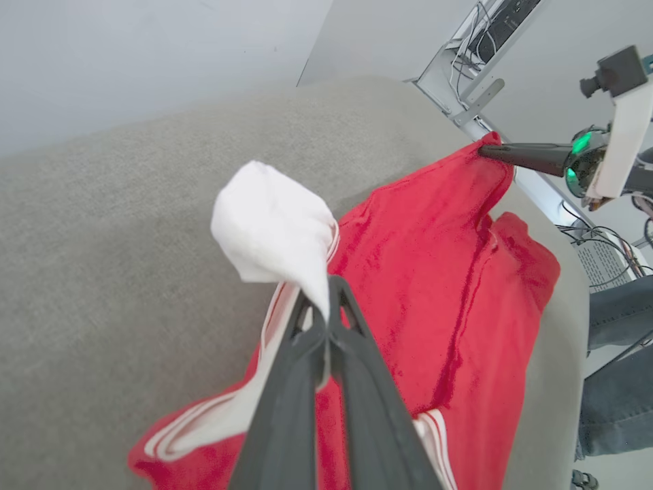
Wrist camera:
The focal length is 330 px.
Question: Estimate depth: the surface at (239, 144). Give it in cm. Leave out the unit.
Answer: 29.6

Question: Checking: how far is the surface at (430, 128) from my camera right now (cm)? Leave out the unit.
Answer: 46.2

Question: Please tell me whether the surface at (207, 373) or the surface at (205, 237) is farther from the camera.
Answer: surface at (205, 237)

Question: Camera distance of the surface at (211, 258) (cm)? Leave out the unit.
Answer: 22.5

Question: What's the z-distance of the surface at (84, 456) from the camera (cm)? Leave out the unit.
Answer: 15.1

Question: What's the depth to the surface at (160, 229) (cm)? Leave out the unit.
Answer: 22.4

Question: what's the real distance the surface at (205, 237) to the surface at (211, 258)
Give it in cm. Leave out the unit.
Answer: 1.7

